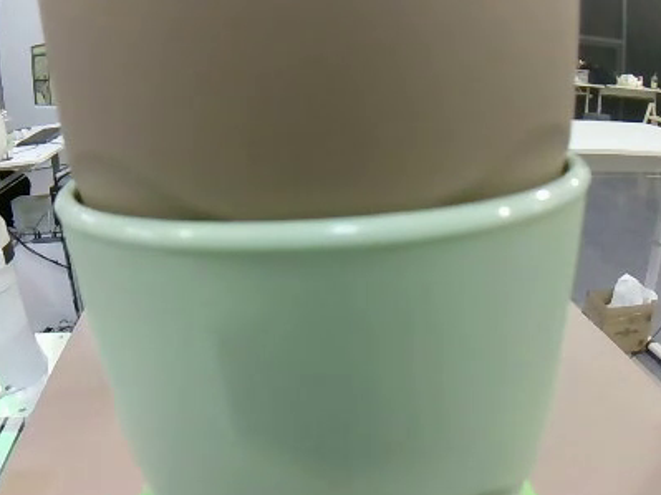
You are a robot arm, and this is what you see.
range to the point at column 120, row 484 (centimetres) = 41.6
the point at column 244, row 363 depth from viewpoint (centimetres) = 6.2
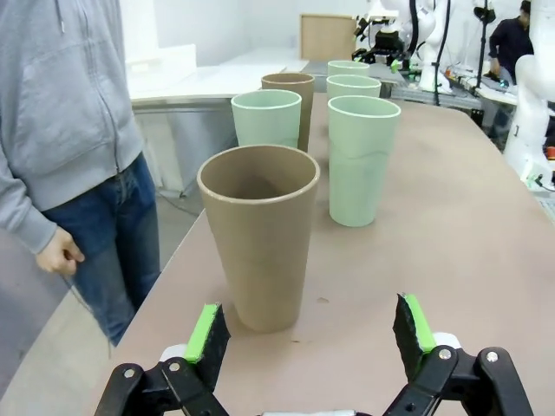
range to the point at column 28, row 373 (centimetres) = 102.6
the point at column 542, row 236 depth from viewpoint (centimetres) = 38.3
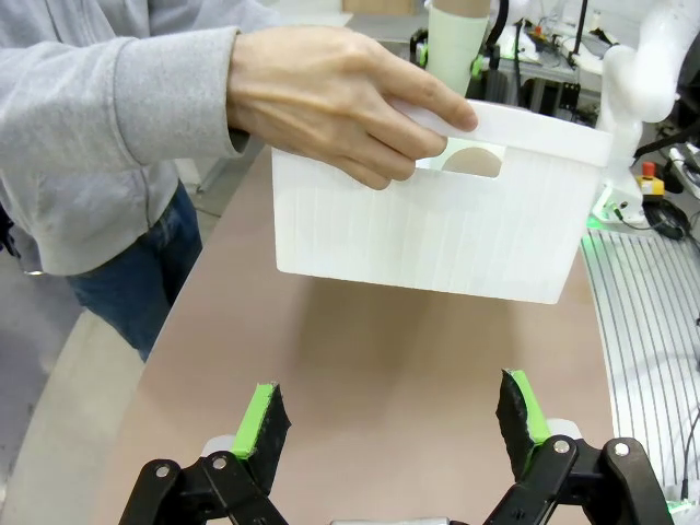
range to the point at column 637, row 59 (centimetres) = 55.6
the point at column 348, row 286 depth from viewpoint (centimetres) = 54.7
